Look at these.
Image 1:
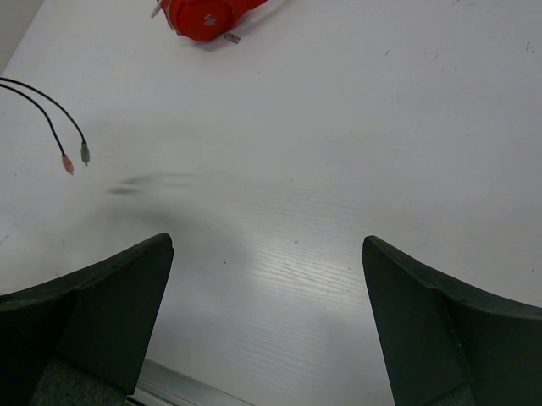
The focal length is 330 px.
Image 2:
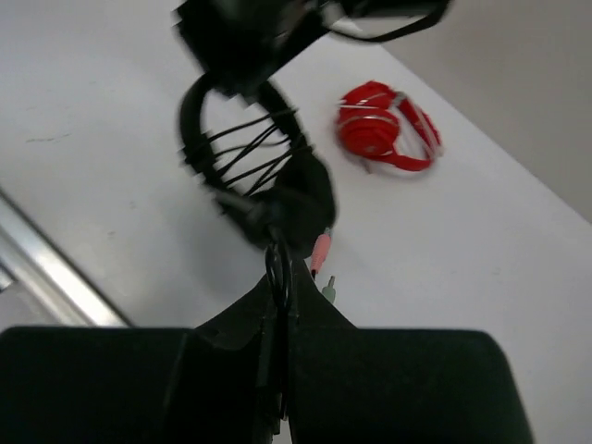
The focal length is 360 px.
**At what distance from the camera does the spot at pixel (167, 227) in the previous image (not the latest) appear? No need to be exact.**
Approximately 36 cm.

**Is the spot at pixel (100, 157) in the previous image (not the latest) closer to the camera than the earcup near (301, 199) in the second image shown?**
No.

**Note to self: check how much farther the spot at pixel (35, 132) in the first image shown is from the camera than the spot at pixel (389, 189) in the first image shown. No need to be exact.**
Approximately 25 cm.

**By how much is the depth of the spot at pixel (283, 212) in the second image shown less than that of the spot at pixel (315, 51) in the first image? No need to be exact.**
6 cm.

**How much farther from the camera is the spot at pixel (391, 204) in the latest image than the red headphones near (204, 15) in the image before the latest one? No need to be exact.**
15 cm.

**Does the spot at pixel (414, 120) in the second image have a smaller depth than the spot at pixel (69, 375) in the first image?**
No.

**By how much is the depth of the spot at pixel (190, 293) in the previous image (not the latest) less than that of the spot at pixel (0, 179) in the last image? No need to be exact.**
5 cm.

